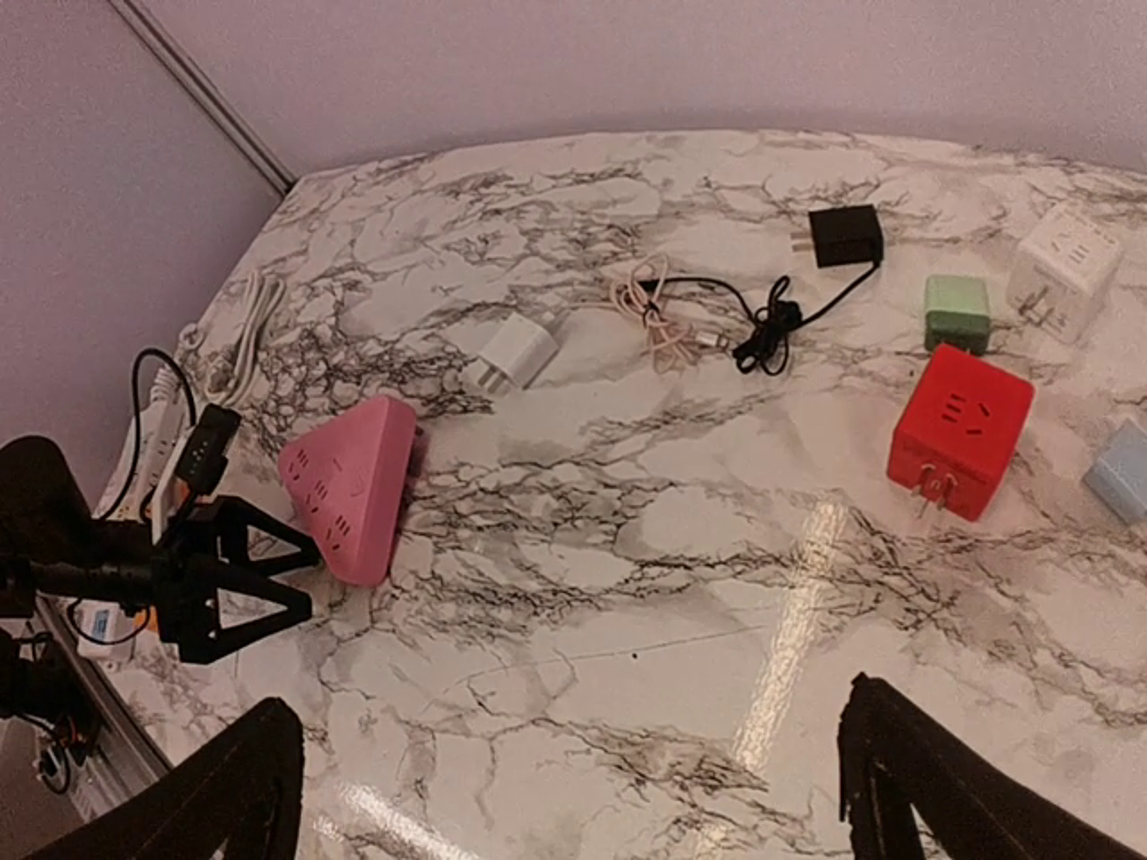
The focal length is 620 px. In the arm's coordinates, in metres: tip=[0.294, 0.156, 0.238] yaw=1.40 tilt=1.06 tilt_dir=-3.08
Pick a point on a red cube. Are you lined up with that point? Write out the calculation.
Red cube: pixel (959, 430)
Where the gripper would land if lowered straight down: (733, 752)
Gap right in the picture ≈ 0.136 m
Gap up in the picture ≈ 0.125 m
Picture right, in the arm's axes = (cos(yaw), sin(yaw)) = (cos(1.40), sin(1.40)) = (0.170, 0.985)
Picture up, in the arm's axes = (-sin(yaw), cos(yaw)) = (-0.985, 0.170)
Move = gap right × picture right + gap up × picture up = 0.136 × (0.170, 0.985) + 0.125 × (-0.985, 0.170) = (-0.100, 0.155) m
New position = tip + move = (0.294, 0.156) + (-0.100, 0.155) = (0.194, 0.311) m
Distance to move = √((-0.100)² + 0.155²) = 0.184 m
Lined up (within 0.02 m)? 0.184 ≥ 0.02, so no
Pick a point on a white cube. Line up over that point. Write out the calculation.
White cube: pixel (1061, 269)
Where the gripper would land if lowered straight down: (733, 752)
Gap right in the picture ≈ 0.240 m
Gap up in the picture ≈ 0.208 m
Picture right, in the arm's axes = (cos(yaw), sin(yaw)) = (cos(1.40), sin(1.40)) = (0.170, 0.985)
Picture up, in the arm's axes = (-sin(yaw), cos(yaw)) = (-0.985, 0.170)
Move = gap right × picture right + gap up × picture up = 0.240 × (0.170, 0.985) + 0.208 × (-0.985, 0.170) = (-0.164, 0.272) m
New position = tip + move = (0.294, 0.156) + (-0.164, 0.272) = (0.130, 0.428) m
Distance to move = √((-0.164)² + 0.272²) = 0.318 m
Lined up already (within 0.02 m)? 0.318 ≥ 0.02, so no
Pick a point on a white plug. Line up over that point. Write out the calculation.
White plug: pixel (508, 350)
Where the gripper would land if lowered straight down: (733, 752)
Gap right in the picture ≈ -0.121 m
Gap up in the picture ≈ 0.272 m
Picture right, in the arm's axes = (cos(yaw), sin(yaw)) = (cos(1.40), sin(1.40)) = (0.170, 0.985)
Picture up, in the arm's axes = (-sin(yaw), cos(yaw)) = (-0.985, 0.170)
Move = gap right × picture right + gap up × picture up = -0.121 × (0.170, 0.985) + 0.272 × (-0.985, 0.170) = (-0.288, -0.073) m
New position = tip + move = (0.294, 0.156) + (-0.288, -0.073) = (0.006, 0.083) m
Distance to move = √((-0.288)² + (-0.073)²) = 0.297 m
Lined up already (within 0.02 m)? 0.297 ≥ 0.02, so no
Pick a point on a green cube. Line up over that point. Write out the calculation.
Green cube: pixel (957, 309)
Where the gripper would land if lowered straight down: (733, 752)
Gap right in the picture ≈ 0.176 m
Gap up in the picture ≈ 0.218 m
Picture right, in the arm's axes = (cos(yaw), sin(yaw)) = (cos(1.40), sin(1.40)) = (0.170, 0.985)
Picture up, in the arm's axes = (-sin(yaw), cos(yaw)) = (-0.985, 0.170)
Move = gap right × picture right + gap up × picture up = 0.176 × (0.170, 0.985) + 0.218 × (-0.985, 0.170) = (-0.185, 0.210) m
New position = tip + move = (0.294, 0.156) + (-0.185, 0.210) = (0.109, 0.366) m
Distance to move = √((-0.185)² + 0.210²) = 0.280 m
Lined up already (within 0.02 m)? 0.280 ≥ 0.02, so no
